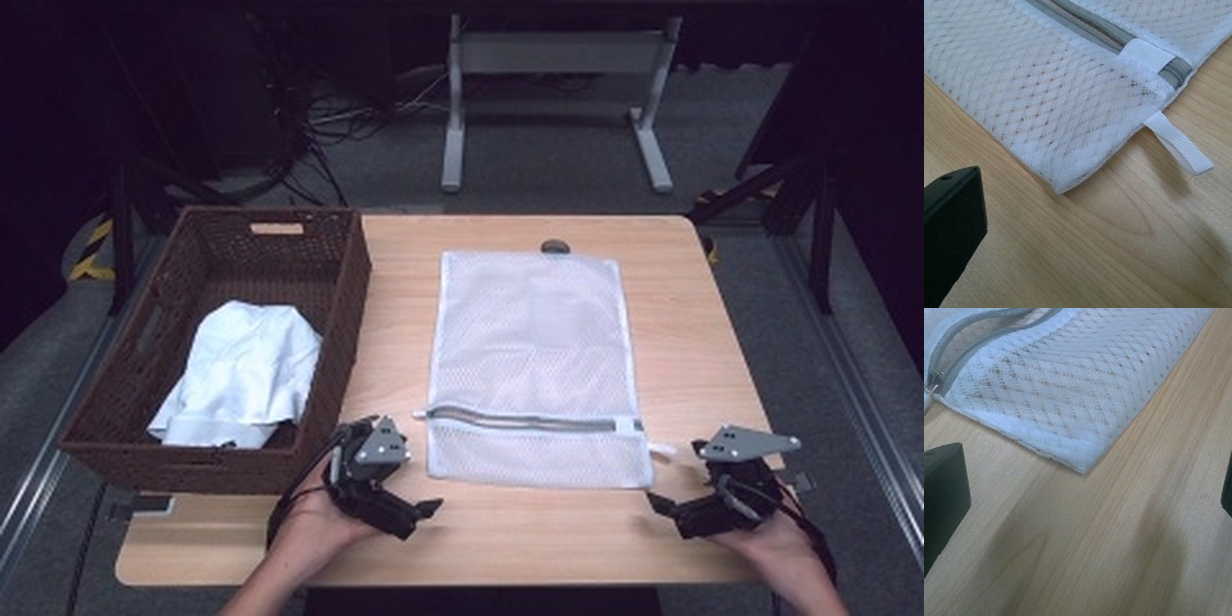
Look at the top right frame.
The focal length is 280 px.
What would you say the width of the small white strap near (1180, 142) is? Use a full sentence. The width of the small white strap near (1180, 142) is 1.1 cm.
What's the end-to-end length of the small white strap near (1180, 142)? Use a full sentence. A ruler laid along the small white strap near (1180, 142) would read about 3.4 cm.
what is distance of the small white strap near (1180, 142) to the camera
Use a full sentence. The estimated depth of the small white strap near (1180, 142) from the camera is 12.5 cm.
